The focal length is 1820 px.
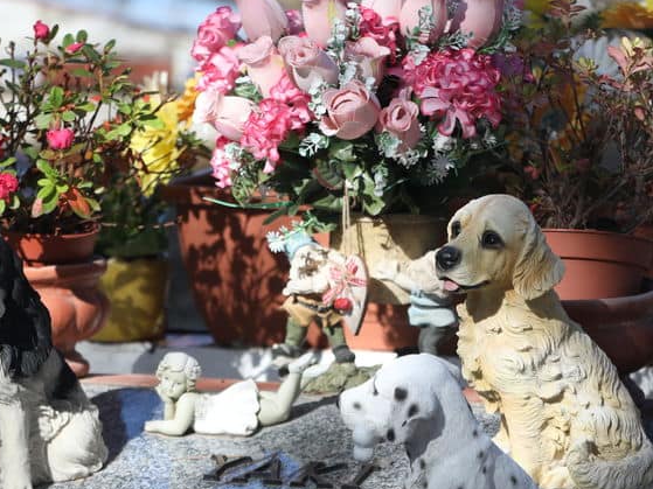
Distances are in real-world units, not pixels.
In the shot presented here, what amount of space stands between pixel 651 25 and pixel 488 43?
2.46ft

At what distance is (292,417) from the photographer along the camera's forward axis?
465 centimetres

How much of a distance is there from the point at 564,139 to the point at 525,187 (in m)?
0.17

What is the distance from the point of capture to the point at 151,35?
1026 cm

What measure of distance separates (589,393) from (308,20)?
1163 mm

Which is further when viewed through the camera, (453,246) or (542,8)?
(542,8)

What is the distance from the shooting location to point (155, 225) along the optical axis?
17.0 ft

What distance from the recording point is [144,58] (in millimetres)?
10188

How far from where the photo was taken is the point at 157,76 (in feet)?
17.2

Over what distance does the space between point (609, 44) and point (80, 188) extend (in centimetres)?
149

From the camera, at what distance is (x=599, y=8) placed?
5268mm

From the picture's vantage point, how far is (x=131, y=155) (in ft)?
16.2

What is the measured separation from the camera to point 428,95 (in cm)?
439

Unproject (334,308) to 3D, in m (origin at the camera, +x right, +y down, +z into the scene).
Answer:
(0.02, 0.16, 4.64)

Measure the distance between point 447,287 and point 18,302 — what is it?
969 mm

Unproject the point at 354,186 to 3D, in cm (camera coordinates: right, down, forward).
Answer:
(7, -15, 458)

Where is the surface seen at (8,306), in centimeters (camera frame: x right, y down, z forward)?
(-71, 14, 407)

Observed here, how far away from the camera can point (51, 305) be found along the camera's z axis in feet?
15.0

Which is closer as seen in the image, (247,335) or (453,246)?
(453,246)

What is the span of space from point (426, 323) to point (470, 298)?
1.61 ft
